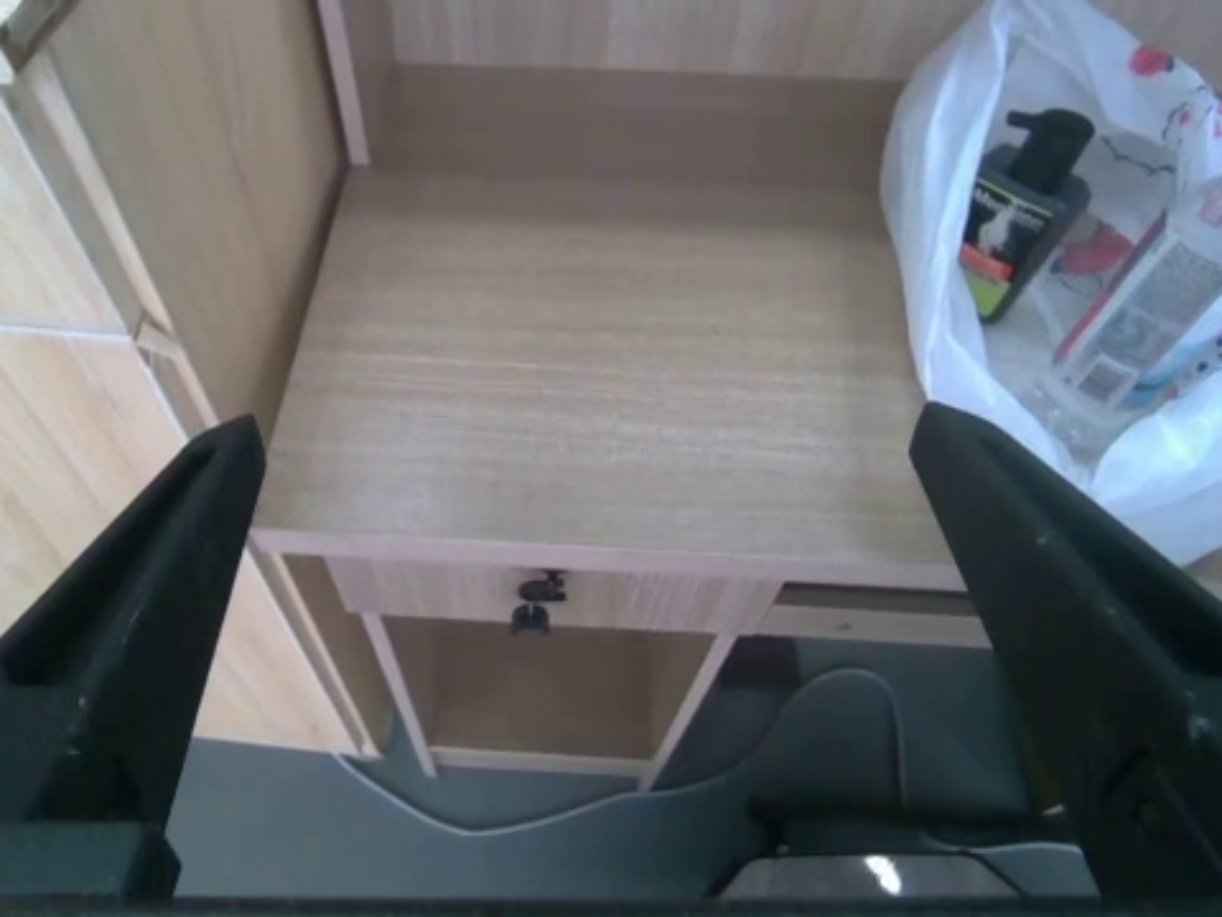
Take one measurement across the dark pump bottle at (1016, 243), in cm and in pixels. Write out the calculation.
Actual size: about 13.2 cm
Endpoints: (996, 317), (1055, 109)
Size in the image = sqrt((1055 - 996)^2 + (317 - 109)^2) = 216 px
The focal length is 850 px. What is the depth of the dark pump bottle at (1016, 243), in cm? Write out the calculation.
Depth = focal length * actual size / size in the image = 850 * 13.2 / 216 = 51.9 cm
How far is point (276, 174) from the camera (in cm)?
54.3
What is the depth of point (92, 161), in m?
0.35
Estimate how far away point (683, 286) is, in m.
0.59
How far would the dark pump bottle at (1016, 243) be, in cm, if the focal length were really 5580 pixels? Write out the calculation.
Depth = focal length * actual size / size in the image = 5580 * 13.2 / 216 = 341.0 cm
